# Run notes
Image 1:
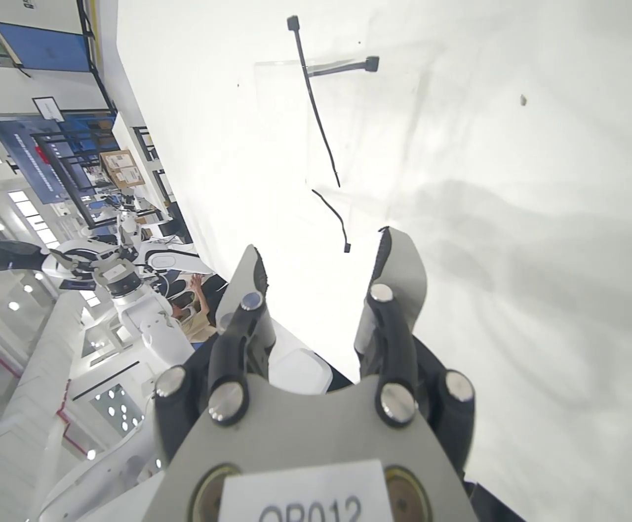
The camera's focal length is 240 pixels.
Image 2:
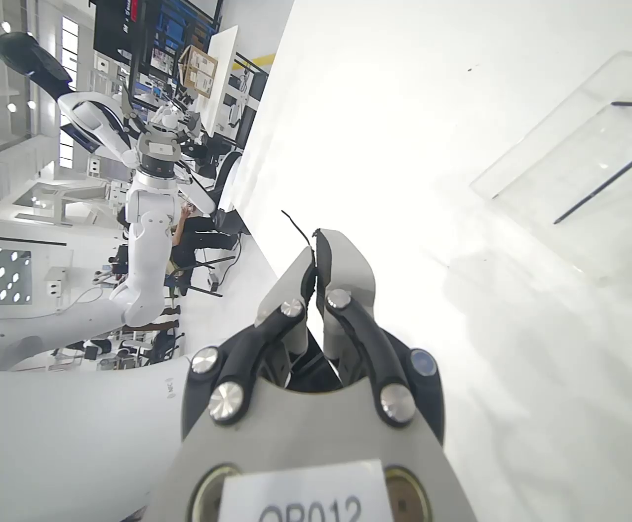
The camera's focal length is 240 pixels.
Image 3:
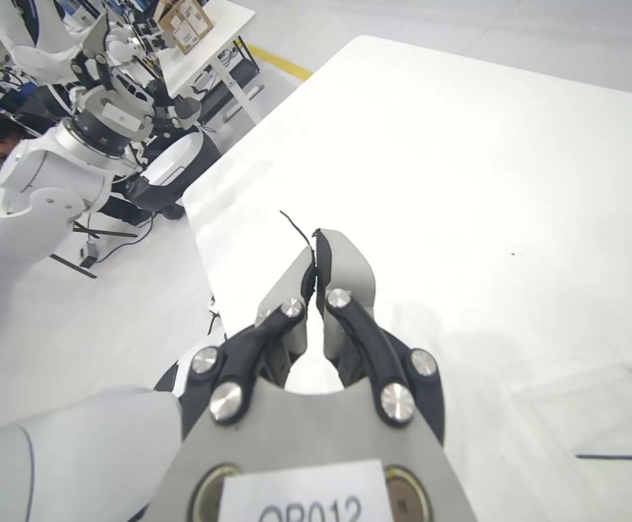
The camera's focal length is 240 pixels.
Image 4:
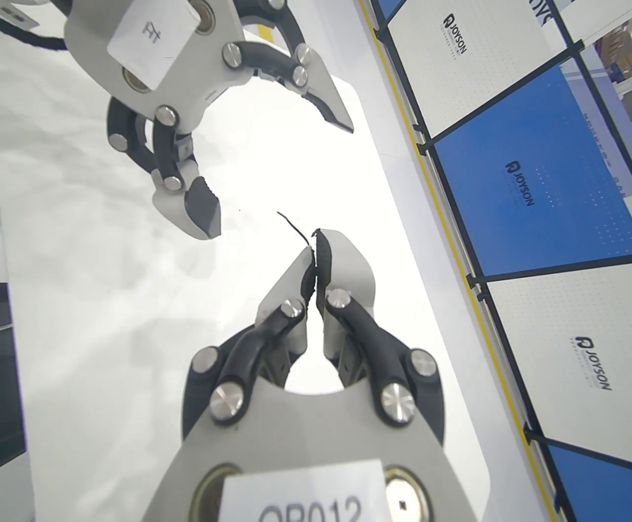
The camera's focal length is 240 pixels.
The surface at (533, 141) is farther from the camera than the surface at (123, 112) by 61.8 inches.
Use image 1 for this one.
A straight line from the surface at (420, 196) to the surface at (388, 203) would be 0.9 inches long.
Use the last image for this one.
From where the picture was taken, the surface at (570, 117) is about 60.4 inches away.
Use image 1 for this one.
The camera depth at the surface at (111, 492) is 18.6 inches.
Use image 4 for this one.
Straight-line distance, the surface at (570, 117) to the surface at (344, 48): 69.1 inches.
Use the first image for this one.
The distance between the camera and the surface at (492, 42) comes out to 3.7 inches.
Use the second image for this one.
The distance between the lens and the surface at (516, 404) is 6.4 inches.
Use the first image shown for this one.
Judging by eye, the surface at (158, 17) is 11.6 inches from the camera.
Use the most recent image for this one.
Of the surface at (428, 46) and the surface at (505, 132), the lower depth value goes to the surface at (505, 132).
